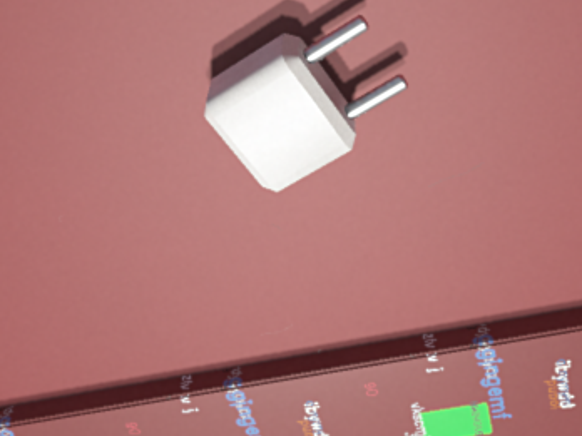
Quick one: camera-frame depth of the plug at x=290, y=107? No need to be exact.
I'd say 0.21 m.

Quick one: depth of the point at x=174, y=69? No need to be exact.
I'd say 0.22 m.

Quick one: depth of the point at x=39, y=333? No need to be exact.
I'd say 0.28 m.

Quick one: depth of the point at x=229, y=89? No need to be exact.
I'd say 0.21 m.

